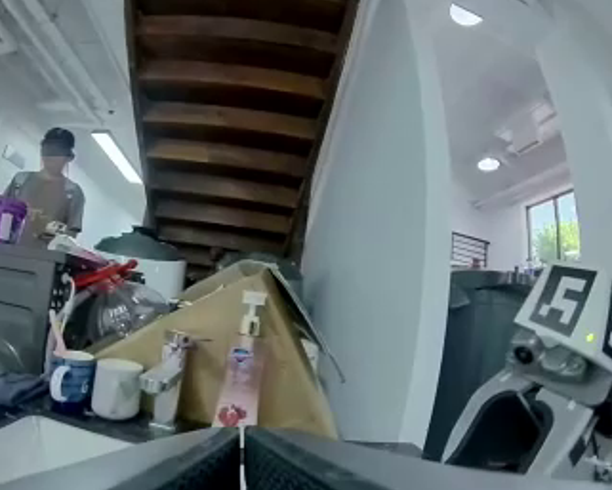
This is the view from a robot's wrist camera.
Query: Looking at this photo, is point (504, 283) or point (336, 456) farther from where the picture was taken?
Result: Point (504, 283).
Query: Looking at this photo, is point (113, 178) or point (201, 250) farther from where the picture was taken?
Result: Point (113, 178).
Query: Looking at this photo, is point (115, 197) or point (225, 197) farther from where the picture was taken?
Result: Point (115, 197).
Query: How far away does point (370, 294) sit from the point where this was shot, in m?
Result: 1.16 m.
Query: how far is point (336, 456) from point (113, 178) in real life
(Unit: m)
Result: 4.05 m.
